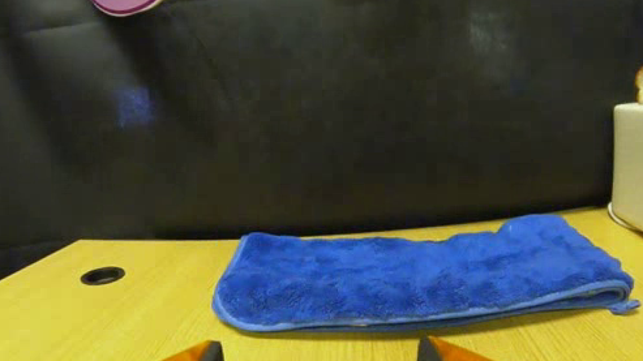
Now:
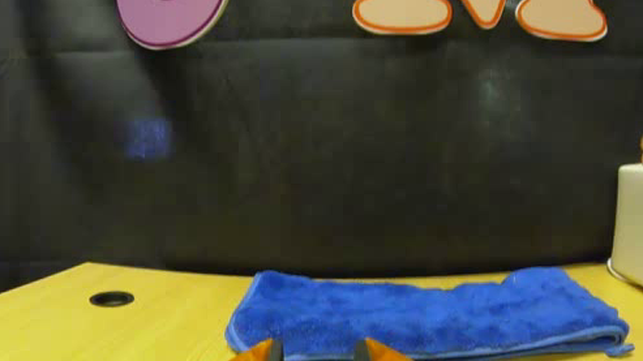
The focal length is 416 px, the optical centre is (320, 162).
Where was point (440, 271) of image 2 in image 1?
[432, 222]
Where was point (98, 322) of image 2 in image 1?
[90, 302]
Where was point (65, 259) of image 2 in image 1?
[57, 240]
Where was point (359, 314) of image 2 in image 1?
[347, 274]
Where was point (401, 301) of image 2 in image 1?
[391, 257]
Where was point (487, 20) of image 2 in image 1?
out of view
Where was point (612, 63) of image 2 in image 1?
[599, 0]
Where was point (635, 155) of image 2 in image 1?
[630, 94]
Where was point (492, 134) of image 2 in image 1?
[478, 78]
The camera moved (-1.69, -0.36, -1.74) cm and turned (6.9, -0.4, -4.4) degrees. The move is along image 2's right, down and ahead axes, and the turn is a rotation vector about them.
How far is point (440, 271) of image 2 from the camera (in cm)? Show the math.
Same point in image 1: (432, 222)
Lens distortion: too large to triangulate
Depth by eye: about 50.1 cm
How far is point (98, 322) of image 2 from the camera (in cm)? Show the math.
Same point in image 1: (90, 302)
Lens distortion: too large to triangulate
Depth by eye: about 34.7 cm
